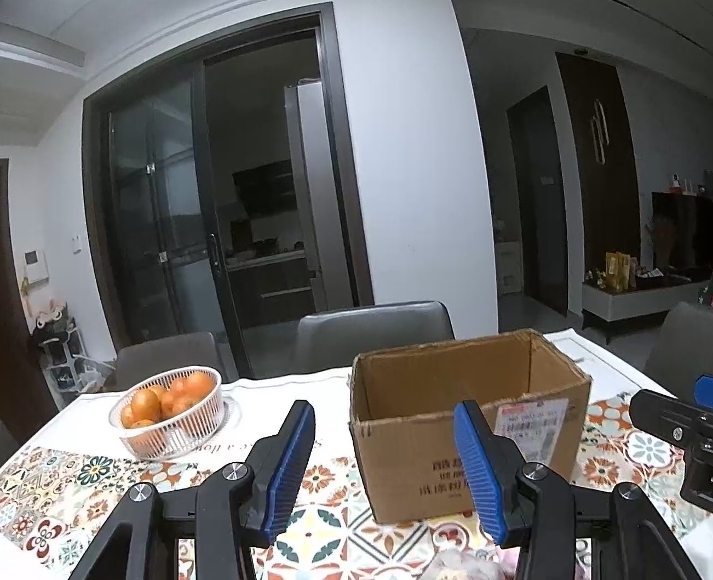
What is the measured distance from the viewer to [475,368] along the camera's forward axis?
399mm

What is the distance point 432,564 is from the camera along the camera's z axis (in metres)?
0.232

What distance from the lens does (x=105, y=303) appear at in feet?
5.154

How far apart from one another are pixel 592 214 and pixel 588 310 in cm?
74.9

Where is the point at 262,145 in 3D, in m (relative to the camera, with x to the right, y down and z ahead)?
(-1.032, -1.570, 3.308)

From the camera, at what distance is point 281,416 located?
570 mm

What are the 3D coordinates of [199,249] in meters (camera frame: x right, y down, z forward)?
(-0.820, -0.222, 1.621)

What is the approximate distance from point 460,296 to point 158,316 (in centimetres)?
164.2

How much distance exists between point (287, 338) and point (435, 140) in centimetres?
221.9

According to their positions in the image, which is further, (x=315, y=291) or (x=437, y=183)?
(x=315, y=291)

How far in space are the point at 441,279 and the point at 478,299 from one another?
0.683 ft

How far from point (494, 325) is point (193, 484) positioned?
4.820ft

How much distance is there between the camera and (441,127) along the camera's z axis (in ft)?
4.428

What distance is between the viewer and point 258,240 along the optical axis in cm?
369.3

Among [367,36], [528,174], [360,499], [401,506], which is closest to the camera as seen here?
[401,506]

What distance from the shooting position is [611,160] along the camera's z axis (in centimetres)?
196.1

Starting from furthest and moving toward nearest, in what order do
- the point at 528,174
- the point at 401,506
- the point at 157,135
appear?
the point at 528,174
the point at 157,135
the point at 401,506

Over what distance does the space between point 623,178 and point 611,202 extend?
26.3cm

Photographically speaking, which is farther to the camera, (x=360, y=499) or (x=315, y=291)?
(x=315, y=291)

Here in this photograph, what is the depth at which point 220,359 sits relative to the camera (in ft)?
2.612

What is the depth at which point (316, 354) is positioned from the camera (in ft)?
2.505

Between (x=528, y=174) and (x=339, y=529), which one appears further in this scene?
(x=528, y=174)

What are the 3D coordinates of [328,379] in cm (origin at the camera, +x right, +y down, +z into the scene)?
(-6.0, 18.5, 68.4)
